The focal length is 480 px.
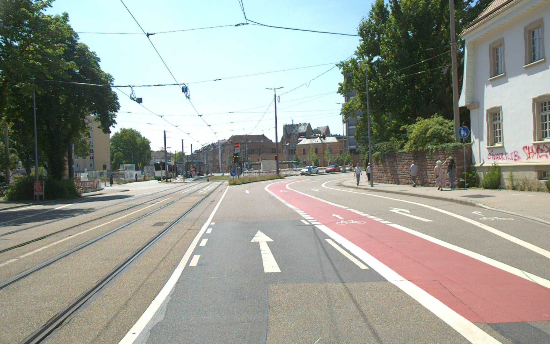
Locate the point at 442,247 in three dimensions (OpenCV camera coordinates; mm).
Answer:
(3142, 1342, 8915)

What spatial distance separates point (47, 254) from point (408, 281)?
6811mm

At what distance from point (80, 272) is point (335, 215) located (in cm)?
908

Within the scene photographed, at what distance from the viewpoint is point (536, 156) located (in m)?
20.6

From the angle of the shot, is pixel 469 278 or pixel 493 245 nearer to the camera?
pixel 469 278

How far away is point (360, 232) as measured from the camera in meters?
11.1

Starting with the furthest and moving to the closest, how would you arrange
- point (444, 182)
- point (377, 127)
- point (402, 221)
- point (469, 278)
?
point (377, 127) → point (444, 182) → point (402, 221) → point (469, 278)

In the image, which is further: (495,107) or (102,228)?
(495,107)

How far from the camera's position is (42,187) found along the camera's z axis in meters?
31.6

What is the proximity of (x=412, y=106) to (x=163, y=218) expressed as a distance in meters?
28.4

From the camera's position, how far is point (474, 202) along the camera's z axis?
1786 centimetres

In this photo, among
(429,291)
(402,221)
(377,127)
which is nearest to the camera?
(429,291)

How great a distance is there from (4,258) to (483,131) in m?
22.9

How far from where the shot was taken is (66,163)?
118ft

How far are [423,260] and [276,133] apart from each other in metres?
59.8

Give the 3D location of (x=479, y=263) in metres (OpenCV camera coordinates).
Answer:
(3.19, 1.36, 7.43)

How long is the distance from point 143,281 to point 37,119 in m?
31.5

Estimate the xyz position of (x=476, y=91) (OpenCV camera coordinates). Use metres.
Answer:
(10.88, -4.11, 25.57)

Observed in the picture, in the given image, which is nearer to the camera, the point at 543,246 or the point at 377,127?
the point at 543,246

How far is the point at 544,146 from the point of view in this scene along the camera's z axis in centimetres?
1999

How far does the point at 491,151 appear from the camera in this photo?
2430 centimetres

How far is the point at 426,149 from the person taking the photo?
3017cm

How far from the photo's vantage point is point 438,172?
25.4 metres
